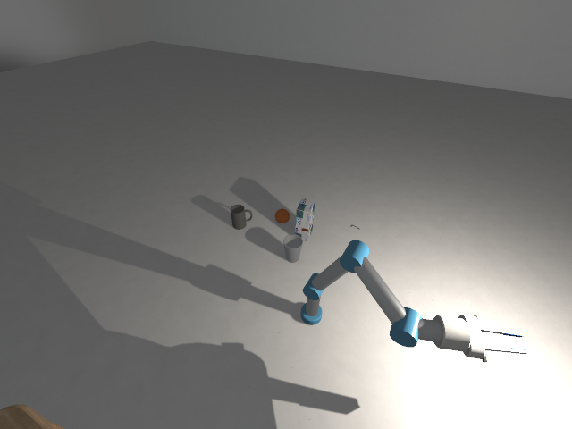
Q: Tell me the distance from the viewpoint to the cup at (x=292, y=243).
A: 4.1 ft.
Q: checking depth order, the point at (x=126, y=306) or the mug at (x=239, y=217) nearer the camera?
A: The point at (x=126, y=306).
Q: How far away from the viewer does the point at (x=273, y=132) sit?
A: 7.4 ft.
